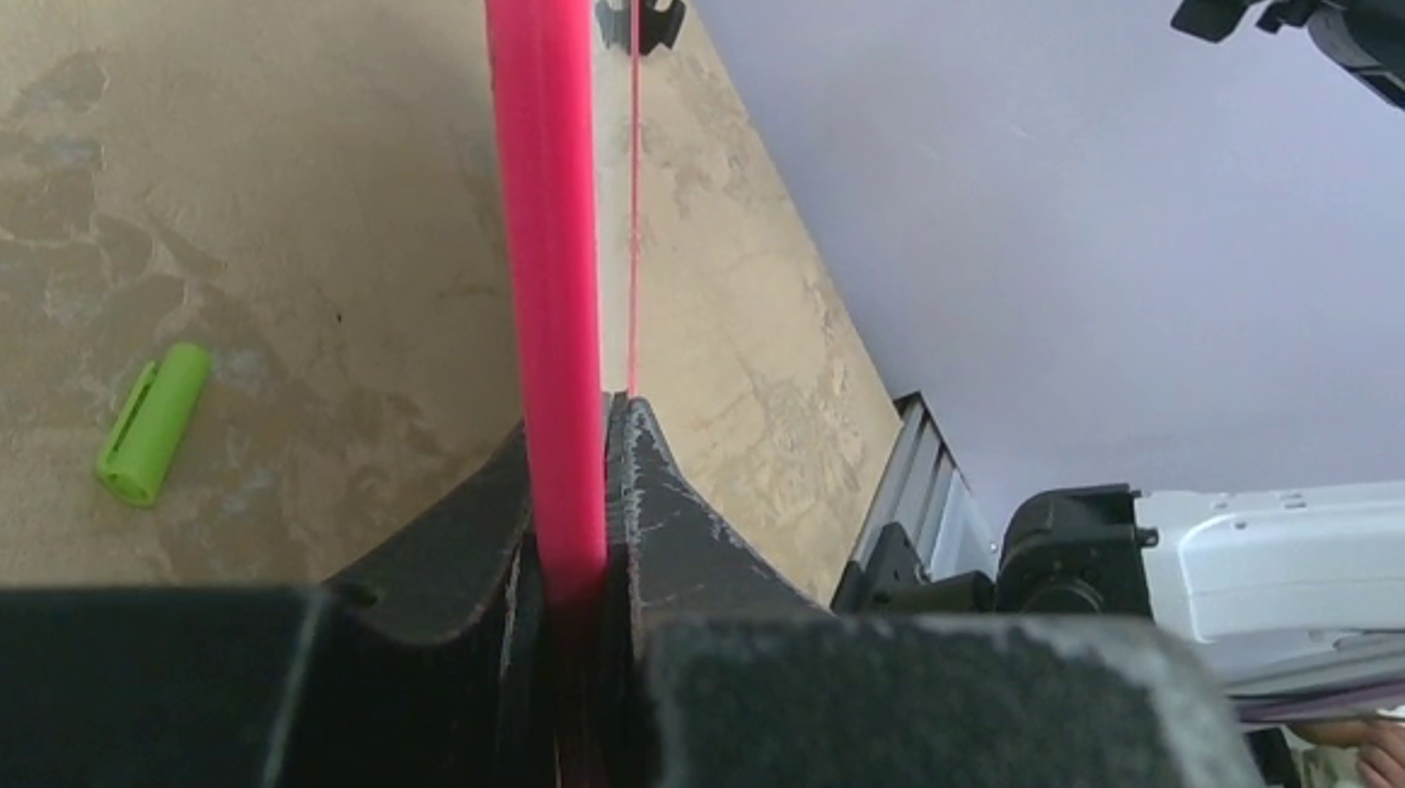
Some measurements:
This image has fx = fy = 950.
Need the green marker cap's length. Measure in centimeters. A rough figure will do. Format: JSON
Answer: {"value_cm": 4}
Width of the green marker cap greater than 3 cm? Format: JSON
Answer: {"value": false}
